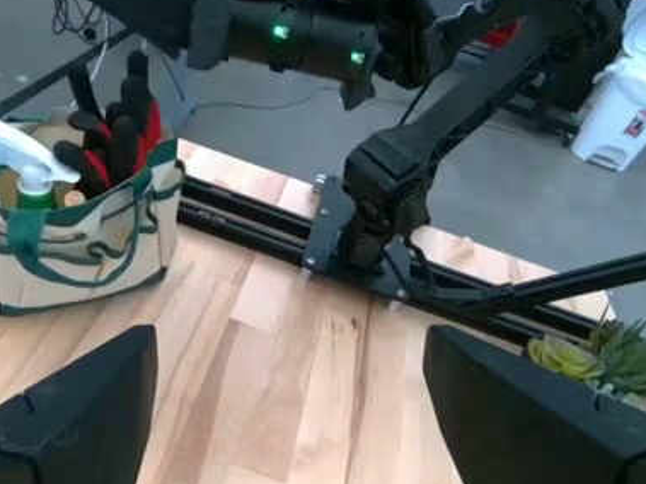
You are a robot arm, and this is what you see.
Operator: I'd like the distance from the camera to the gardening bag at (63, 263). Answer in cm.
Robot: 41.1 cm or so.
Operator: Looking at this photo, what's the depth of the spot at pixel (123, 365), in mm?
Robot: It's about 82 mm away.
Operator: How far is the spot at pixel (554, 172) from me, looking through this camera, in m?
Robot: Looks like 3.462 m.
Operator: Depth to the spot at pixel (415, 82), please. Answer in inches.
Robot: The camera is 18.1 in from the spot at pixel (415, 82).
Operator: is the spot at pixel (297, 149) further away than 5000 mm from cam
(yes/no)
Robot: No
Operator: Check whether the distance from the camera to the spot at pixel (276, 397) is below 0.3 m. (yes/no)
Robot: No
